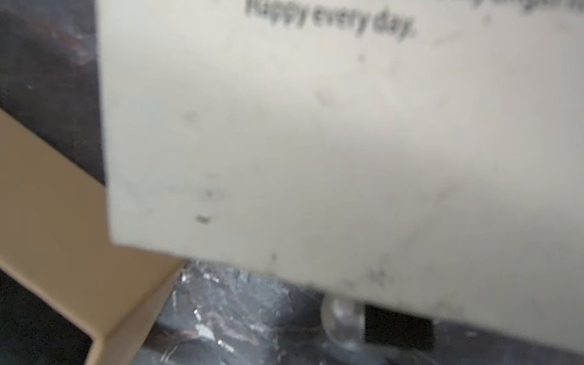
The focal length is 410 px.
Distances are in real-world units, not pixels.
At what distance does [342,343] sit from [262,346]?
21mm

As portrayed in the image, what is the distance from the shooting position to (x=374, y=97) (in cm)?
4.5

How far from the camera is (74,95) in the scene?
0.100 metres

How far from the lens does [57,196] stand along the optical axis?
91mm

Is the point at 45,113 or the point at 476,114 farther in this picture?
the point at 45,113

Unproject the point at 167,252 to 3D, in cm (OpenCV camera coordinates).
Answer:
(-1.7, 0.9, 5.9)

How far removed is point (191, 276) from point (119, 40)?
67mm

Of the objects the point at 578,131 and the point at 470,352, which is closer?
the point at 578,131

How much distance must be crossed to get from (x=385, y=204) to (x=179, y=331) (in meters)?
0.083

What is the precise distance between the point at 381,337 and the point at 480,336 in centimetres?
3.9

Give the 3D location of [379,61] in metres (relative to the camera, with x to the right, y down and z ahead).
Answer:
(0.009, -0.012, 0.043)

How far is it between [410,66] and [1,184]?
82 millimetres

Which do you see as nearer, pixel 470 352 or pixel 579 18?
pixel 579 18

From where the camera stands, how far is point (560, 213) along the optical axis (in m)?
0.043

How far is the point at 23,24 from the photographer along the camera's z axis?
0.321ft

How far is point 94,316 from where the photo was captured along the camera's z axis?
2.88 inches

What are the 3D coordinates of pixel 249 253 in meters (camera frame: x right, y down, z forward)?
(-0.005, 0.009, 0.055)

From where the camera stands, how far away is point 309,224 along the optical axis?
0.169 feet

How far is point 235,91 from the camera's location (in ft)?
0.161

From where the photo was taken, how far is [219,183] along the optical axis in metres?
0.053

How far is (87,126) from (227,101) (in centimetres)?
6.6
